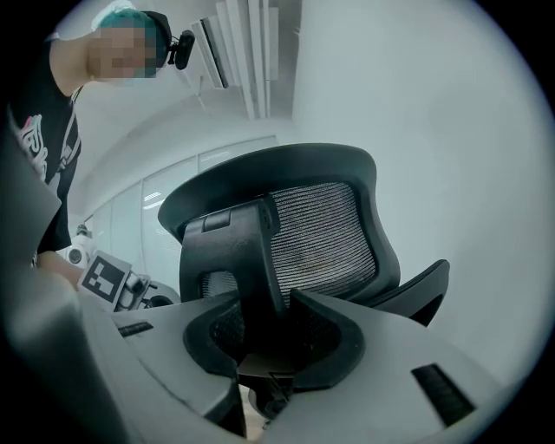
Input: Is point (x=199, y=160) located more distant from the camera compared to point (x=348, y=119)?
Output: Yes.
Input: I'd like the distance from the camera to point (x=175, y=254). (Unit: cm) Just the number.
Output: 134
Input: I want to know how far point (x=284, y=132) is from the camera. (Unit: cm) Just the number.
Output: 155
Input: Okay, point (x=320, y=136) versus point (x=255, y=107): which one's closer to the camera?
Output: point (x=320, y=136)
